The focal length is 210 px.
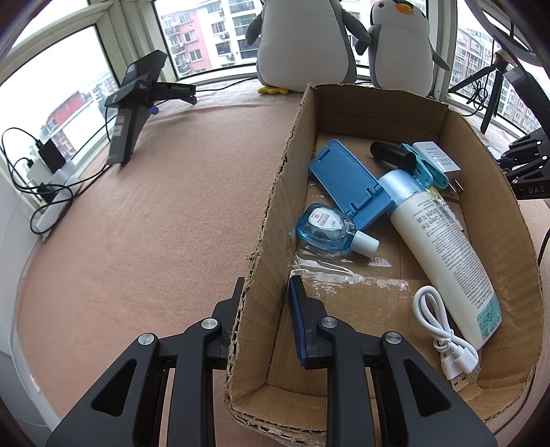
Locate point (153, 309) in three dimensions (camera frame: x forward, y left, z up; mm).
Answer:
(138, 102, -74)

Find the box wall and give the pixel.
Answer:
[263, 239]

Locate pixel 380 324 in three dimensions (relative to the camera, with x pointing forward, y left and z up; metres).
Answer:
(0.106, -0.066, -0.066)

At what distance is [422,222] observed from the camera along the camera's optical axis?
0.112m

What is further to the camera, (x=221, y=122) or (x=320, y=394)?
(x=221, y=122)

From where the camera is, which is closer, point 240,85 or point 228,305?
point 228,305

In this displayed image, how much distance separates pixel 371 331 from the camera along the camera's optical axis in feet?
0.344

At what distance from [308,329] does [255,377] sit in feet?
0.133

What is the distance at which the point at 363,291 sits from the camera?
0.122 meters

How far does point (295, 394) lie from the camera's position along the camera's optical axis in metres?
0.087

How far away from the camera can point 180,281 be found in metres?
0.149

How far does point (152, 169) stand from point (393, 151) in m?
0.285

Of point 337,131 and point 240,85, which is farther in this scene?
point 240,85

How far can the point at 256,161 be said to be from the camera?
213 mm

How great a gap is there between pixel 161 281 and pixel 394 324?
0.590 feet

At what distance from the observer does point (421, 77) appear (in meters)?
0.216

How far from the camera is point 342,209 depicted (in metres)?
0.152

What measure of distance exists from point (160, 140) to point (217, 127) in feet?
0.353
